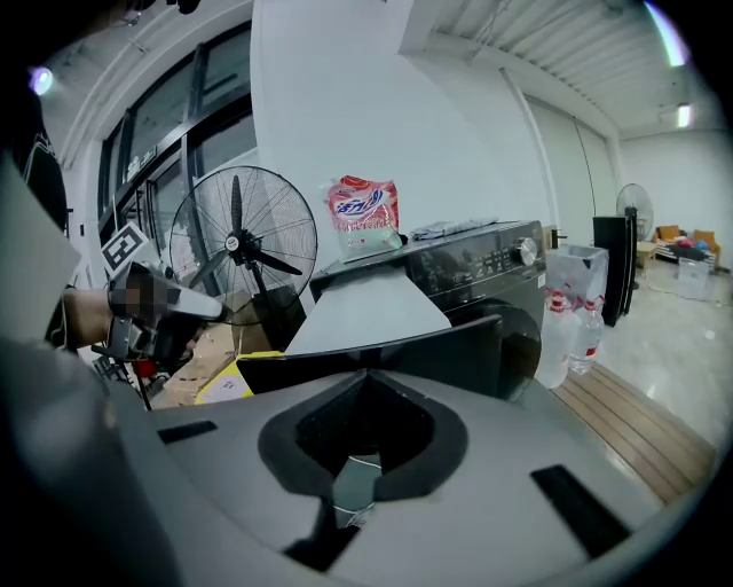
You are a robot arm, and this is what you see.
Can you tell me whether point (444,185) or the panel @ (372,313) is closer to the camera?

The panel @ (372,313).

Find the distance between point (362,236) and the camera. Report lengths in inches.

About 17.1 in.

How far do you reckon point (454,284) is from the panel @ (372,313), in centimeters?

About 20.8 cm.

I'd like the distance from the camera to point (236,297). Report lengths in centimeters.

About 108.0 cm.

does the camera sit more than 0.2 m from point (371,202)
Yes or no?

Yes.

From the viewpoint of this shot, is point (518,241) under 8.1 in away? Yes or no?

No.

